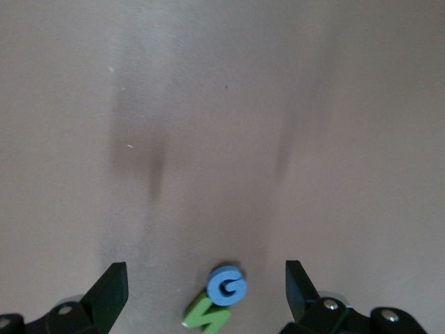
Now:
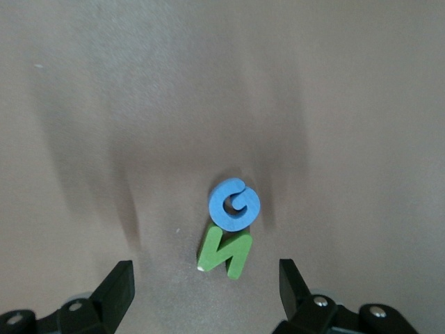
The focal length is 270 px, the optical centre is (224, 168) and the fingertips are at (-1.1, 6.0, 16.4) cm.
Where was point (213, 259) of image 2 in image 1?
[196, 320]
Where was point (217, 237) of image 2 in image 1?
[205, 306]
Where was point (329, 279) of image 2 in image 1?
out of view
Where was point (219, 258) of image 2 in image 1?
[201, 321]
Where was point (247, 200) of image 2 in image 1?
[238, 287]
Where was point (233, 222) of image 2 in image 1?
[222, 299]
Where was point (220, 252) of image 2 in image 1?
[203, 317]
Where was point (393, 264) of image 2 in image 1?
out of view
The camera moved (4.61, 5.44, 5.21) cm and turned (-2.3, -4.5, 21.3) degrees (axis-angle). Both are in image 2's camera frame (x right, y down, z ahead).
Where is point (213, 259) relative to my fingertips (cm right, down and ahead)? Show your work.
In image 1: (196, 320)
Lens distortion: small
Without the rotation = (196, 320) rotated by (2.3, 4.5, -21.3) degrees = (271, 303)
Shift in x = 271 - 213 = 58 px
Pixels from centre = 271 - 224 = 47 px
Depth = (focal length · move right - pixels from centre · move ahead) / shift = (270 · 4.61 - 47 · 5.21) / 58 = (1244.7 - 244.87) / 58 = 999.83 / 58 = 17.2 cm
Right of the camera = (x - centre x) · depth / focal length = (213 - 224) · 17.2 / 270 = -0.7 cm
Down from the camera = (y - centre y) · depth / focal length = (259 - 168) · 17.2 / 270 = 5.8 cm
Offset = (right, down, depth) - fingertips = (-0.7, 5.8, 17.2) - (-1.1, 6.0, 16.4) = (0.4, -0.2, 0.8) cm
If I closed now, would that point be between the fingertips? maybe
